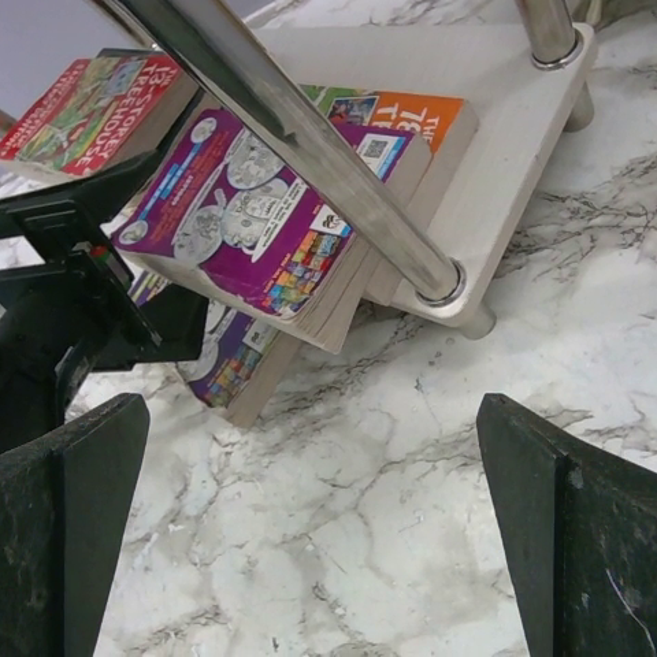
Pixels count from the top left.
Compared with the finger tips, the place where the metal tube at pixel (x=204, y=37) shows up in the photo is higher.
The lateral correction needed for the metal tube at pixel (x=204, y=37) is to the left.
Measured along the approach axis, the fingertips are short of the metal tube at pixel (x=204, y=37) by 10.7 centimetres.
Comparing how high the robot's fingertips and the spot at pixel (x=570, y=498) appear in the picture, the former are higher.
